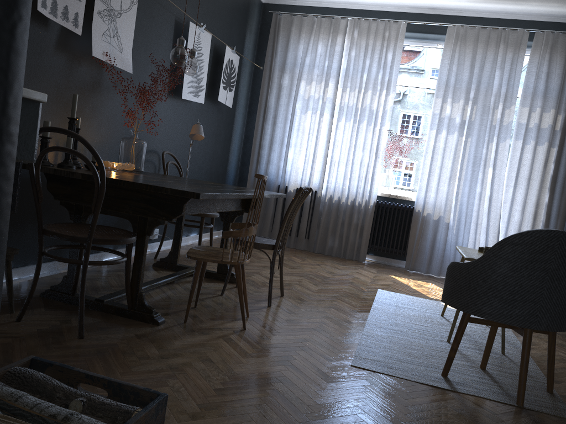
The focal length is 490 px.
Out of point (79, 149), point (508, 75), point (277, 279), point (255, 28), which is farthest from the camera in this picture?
point (255, 28)

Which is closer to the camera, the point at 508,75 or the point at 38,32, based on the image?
the point at 38,32

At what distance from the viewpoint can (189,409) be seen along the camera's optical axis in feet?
5.67

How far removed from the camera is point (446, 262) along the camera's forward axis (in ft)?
18.1

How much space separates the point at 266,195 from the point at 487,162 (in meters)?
3.11

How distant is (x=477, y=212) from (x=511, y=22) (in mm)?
2128

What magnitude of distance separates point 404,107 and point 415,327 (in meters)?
3.46

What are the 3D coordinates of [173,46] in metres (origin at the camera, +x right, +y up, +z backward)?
(-0.95, 1.50, -4.23)

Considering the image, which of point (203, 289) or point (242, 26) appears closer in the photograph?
point (203, 289)

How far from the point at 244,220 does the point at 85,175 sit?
12.3 feet

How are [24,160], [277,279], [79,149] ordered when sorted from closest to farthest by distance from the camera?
[24,160] → [79,149] → [277,279]

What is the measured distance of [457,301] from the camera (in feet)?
7.70

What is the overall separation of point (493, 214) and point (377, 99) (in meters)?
1.82

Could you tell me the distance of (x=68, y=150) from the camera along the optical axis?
212cm

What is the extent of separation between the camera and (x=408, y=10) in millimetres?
5662

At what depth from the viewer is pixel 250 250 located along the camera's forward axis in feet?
8.86

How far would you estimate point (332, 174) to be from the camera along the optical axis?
5782 millimetres

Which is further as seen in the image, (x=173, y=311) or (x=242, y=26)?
(x=242, y=26)

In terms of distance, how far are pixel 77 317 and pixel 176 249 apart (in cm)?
140

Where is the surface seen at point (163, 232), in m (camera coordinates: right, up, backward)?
(-1.02, -0.11, -4.17)

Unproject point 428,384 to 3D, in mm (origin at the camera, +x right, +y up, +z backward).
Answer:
(677, -769, -2287)

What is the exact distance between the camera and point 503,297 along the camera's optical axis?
2194 mm

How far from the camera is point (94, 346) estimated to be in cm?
214
